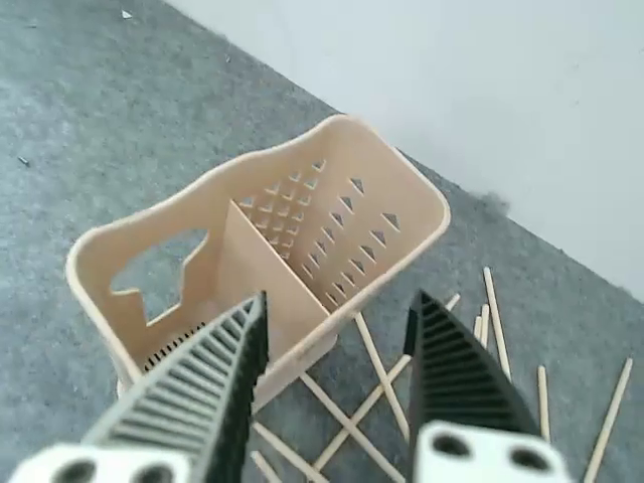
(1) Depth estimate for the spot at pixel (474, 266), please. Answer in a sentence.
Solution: From the viewpoint of this photo, the spot at pixel (474, 266) is 406mm away.
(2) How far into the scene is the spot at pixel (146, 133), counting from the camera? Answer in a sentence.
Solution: The spot at pixel (146, 133) has a depth from the camera of 371mm.
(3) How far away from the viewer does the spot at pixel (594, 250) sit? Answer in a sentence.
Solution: The spot at pixel (594, 250) has a depth from the camera of 444mm.
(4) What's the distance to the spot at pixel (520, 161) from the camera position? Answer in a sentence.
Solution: Relative to the camera, the spot at pixel (520, 161) sits at a depth of 413mm.
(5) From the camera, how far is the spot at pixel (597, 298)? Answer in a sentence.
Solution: The camera is separated from the spot at pixel (597, 298) by 433mm.
